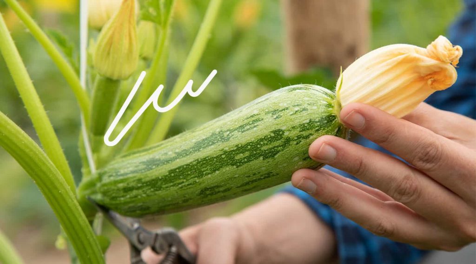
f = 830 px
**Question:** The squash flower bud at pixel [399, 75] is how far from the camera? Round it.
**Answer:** 47 cm.

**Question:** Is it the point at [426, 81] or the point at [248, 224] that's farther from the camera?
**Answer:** The point at [248, 224].

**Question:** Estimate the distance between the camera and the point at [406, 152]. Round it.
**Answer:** 48 cm.

